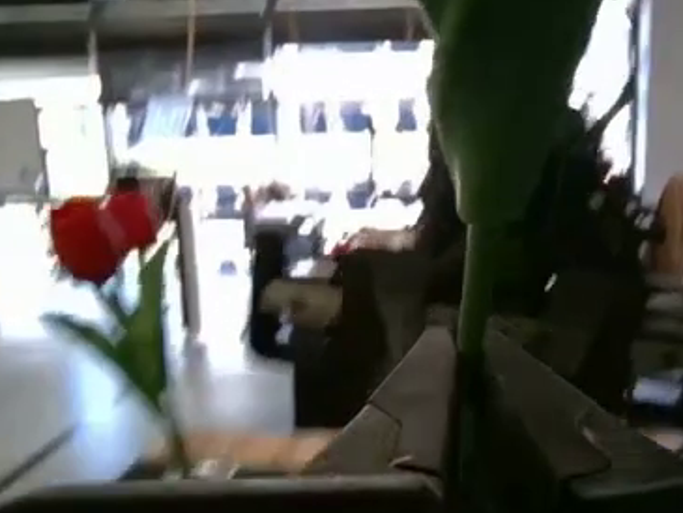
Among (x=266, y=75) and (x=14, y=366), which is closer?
(x=14, y=366)

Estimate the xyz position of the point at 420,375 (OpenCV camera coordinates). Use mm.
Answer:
(11, 16, 83)

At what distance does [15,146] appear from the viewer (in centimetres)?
454.5

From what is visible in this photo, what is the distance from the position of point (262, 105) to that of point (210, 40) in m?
0.61

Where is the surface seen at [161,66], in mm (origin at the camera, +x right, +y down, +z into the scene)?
(-1308, -1401, 4618)

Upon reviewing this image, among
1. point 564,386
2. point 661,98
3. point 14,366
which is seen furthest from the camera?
point 661,98

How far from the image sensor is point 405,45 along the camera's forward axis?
173.30 inches

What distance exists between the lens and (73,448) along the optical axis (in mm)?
2707

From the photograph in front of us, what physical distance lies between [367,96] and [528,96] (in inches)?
177.83

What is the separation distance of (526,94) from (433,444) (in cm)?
4.8

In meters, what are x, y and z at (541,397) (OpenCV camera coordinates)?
(0.025, 0.018, 0.074)

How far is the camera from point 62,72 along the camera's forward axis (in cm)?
466.5

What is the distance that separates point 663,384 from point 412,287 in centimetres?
10.2

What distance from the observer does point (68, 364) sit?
3.78m

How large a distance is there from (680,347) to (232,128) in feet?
15.03

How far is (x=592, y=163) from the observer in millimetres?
224

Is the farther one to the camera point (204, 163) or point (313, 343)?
point (204, 163)

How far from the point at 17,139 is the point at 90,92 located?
59.7cm

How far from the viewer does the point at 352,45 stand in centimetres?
448.4

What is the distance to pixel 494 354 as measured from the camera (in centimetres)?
8.9

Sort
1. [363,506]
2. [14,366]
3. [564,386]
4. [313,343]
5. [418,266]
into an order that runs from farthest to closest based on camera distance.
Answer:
[14,366]
[313,343]
[418,266]
[564,386]
[363,506]

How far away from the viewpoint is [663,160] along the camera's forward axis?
448.2 centimetres

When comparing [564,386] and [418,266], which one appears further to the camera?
[418,266]
